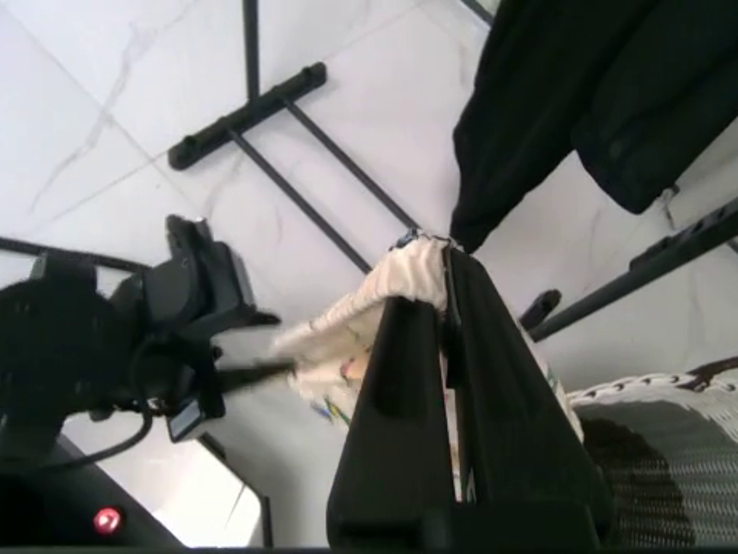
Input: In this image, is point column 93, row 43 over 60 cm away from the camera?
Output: yes
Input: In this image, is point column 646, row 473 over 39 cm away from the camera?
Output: yes
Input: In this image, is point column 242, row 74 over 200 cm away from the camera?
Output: no
